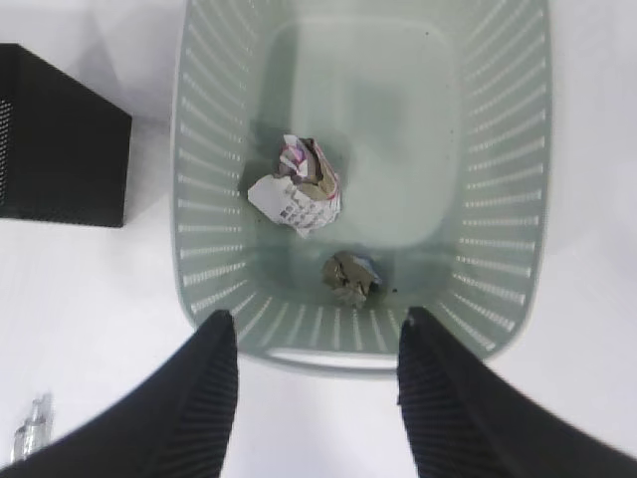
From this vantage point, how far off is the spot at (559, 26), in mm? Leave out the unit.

295

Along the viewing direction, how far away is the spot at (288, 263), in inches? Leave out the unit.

11.5

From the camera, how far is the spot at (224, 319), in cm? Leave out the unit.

10.9

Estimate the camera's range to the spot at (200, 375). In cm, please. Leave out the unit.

8.6

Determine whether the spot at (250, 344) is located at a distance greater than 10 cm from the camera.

Yes

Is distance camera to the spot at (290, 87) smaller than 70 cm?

Yes

